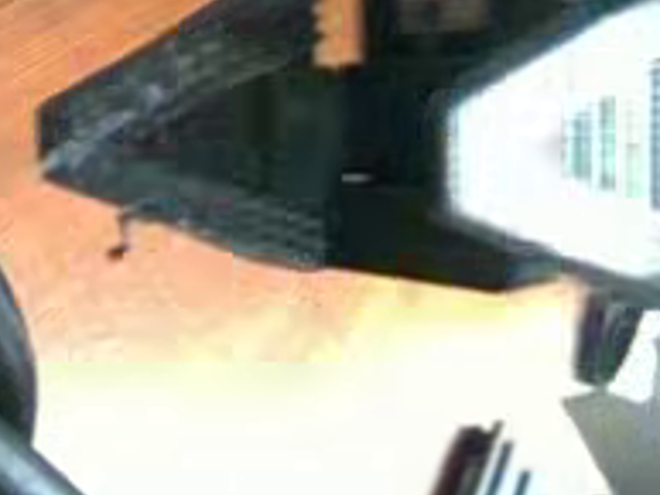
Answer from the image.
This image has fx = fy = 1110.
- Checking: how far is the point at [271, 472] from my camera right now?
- The camera is 47.8 centimeters from the point at [271, 472].
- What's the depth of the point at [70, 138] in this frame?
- That's 20.0 centimeters.
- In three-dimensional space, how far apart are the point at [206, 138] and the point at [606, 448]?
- That's roughly 273.8 centimeters.
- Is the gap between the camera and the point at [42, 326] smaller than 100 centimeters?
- Yes.
